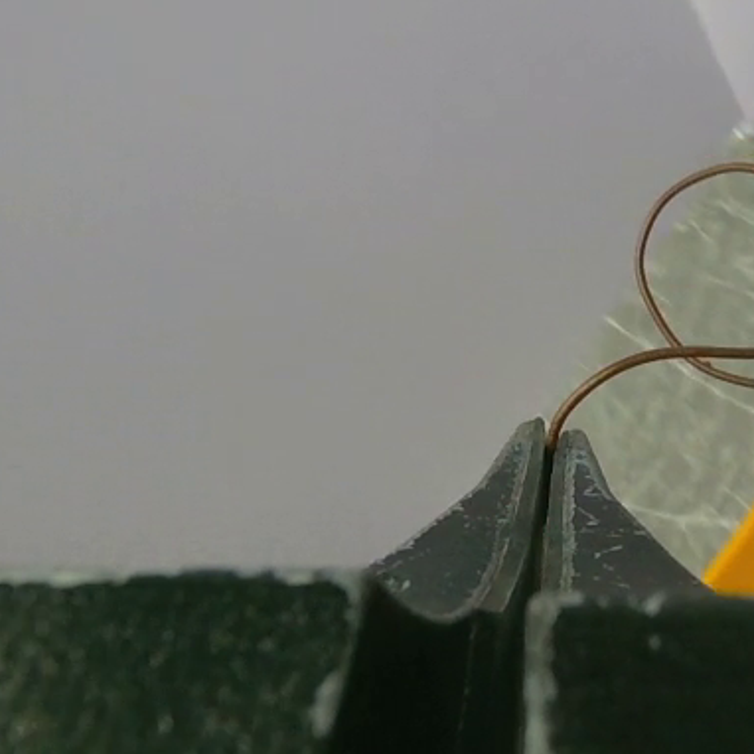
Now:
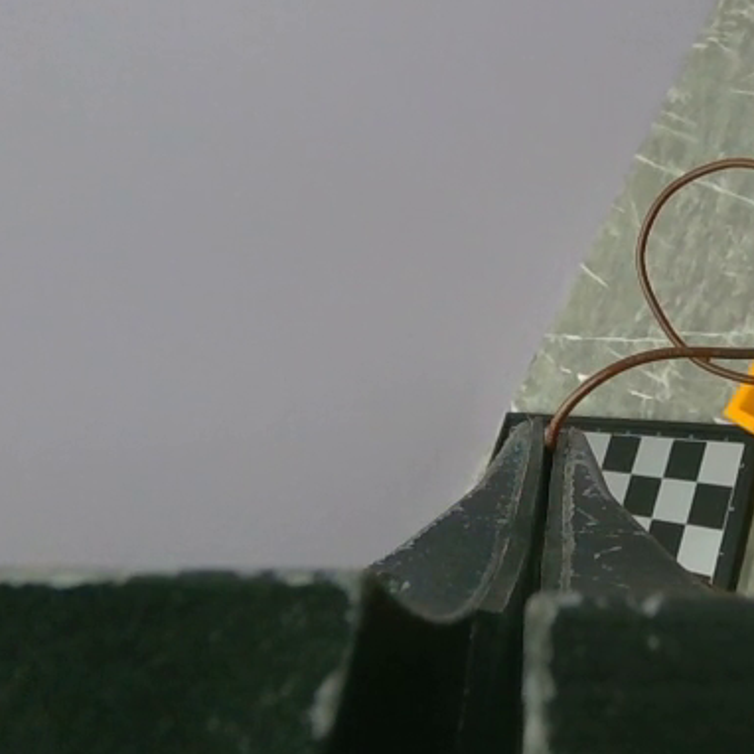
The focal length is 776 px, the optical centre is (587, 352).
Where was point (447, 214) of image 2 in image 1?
[423, 354]
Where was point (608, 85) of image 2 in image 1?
[593, 252]
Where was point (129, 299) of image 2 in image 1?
[91, 403]
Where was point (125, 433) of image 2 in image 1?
[52, 541]
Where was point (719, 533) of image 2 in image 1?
hidden
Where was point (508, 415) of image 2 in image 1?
hidden
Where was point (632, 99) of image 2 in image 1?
[612, 267]
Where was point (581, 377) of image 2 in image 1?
hidden
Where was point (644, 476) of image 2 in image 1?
hidden
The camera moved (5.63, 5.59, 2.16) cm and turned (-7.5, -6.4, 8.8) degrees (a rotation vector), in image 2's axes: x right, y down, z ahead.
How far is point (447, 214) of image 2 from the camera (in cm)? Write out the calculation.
Same point in image 1: (423, 354)
Lens distortion: small
Corrected for the turn = (423, 354) rotated by (7.5, 6.4, -8.8) degrees = (505, 271)
Disparity in x = 505 - 447 = 58 px
Pixels from centre = 505 - 587 = -82 px
Depth = (focal length · move right - pixels from centre · move ahead) / disparity = (776 · 5.63 - (-82) · 2.16) / 58 = (4368.88 - (-177.12)) / 58 = 4546 / 58 = 78.4 cm
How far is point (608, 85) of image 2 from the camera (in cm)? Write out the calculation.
Same point in image 1: (593, 252)
Lens distortion: small
Corrected for the turn = (593, 252) rotated by (7.5, 6.4, -8.8) degrees = (657, 139)
Disparity in y = 139 - 85 = 54 px
Pixels from centre = 139 - 352 = -213 px
Depth = (focal length · move down - pixels from centre · move ahead) / disparity = (776 · 5.59 - (-213) · 2.16) / 54 = (4337.84 - (-460.08)) / 54 = 4797.92 / 54 = 88.9 cm
